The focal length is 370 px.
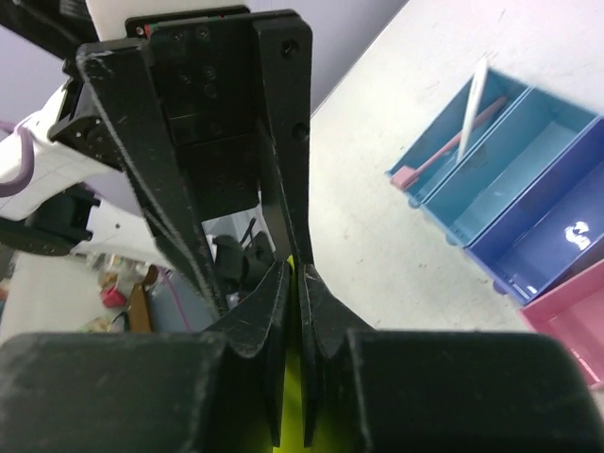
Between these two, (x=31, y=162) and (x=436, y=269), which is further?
(x=436, y=269)

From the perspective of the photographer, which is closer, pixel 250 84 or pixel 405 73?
pixel 250 84

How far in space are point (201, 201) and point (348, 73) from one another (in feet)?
2.03

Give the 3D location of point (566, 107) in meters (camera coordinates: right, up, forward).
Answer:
(0.259, 0.115, 0.356)

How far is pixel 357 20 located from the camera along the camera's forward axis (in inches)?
27.89

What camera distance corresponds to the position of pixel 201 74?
0.14 meters

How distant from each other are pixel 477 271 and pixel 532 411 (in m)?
0.45

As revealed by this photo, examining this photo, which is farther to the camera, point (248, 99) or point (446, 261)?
point (446, 261)

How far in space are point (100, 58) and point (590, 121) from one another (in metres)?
0.41

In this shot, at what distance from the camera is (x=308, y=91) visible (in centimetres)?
14.9

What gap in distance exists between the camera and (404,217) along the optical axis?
528 mm

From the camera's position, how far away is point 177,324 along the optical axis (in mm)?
901

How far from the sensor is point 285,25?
13.5 cm

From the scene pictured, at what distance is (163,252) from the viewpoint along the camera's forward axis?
0.18 m

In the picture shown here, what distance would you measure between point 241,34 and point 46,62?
0.62 meters

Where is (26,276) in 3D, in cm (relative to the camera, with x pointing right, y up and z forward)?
(-185.6, -34.5, 249.5)

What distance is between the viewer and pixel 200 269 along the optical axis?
144mm

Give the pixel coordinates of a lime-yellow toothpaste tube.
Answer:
(293, 415)

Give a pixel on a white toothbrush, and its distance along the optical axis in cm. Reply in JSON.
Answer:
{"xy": [468, 113], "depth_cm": 43.3}
